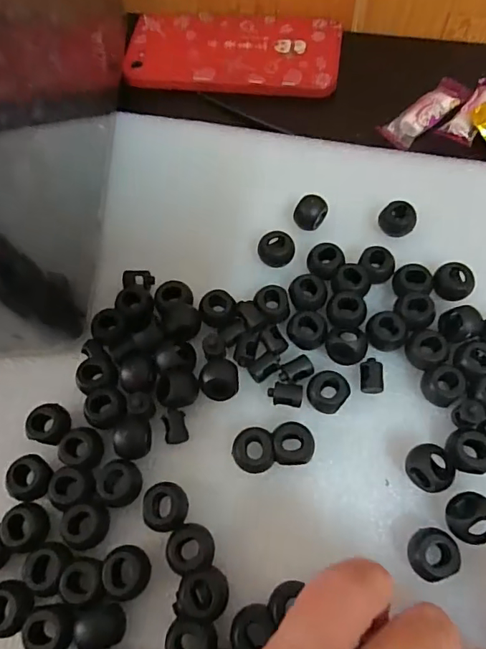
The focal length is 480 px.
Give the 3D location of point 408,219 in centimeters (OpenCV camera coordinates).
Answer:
(8.2, -5.2, 23.7)

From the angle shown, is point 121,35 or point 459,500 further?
point 121,35

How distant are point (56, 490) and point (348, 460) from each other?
0.117m

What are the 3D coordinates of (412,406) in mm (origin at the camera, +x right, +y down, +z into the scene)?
(73, 35, 206)

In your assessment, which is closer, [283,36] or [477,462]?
[477,462]

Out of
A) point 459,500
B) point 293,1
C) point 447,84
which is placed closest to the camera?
point 459,500

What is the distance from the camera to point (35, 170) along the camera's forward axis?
25.2 centimetres

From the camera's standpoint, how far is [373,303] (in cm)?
22.9

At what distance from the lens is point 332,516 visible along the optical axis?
0.190 metres

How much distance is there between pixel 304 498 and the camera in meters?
0.194

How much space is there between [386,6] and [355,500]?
0.304 metres

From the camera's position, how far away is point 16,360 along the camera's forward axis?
22.8 cm

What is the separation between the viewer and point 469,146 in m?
0.270

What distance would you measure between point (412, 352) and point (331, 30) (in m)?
0.232

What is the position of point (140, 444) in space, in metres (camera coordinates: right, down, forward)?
(-0.042, 0.049, 0.197)

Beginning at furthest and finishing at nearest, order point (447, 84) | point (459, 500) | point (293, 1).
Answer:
point (293, 1) > point (447, 84) > point (459, 500)

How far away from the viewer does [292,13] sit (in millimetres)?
327

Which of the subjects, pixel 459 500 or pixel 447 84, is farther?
pixel 447 84

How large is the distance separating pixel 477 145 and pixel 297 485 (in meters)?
0.213

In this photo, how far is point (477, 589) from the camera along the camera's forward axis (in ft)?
0.579

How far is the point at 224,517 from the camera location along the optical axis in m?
0.193

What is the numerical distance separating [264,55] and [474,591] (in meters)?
0.310

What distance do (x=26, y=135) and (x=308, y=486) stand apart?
8.76 inches
